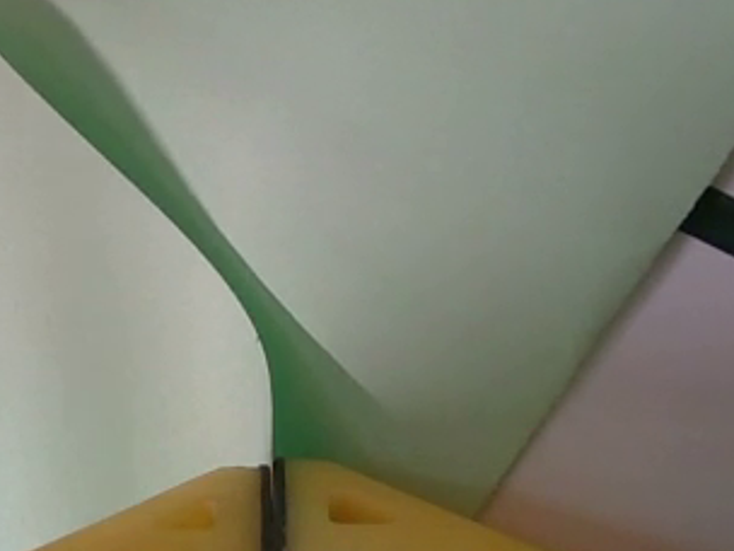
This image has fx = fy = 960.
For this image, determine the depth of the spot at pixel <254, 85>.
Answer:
9.8 centimeters
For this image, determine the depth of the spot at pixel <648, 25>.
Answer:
7.5 centimeters
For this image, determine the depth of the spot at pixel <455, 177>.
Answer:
8.6 centimeters
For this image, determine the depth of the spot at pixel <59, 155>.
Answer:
11.5 centimeters
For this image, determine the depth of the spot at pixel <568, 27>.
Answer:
7.9 centimeters
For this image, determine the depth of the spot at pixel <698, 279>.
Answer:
7.6 centimeters
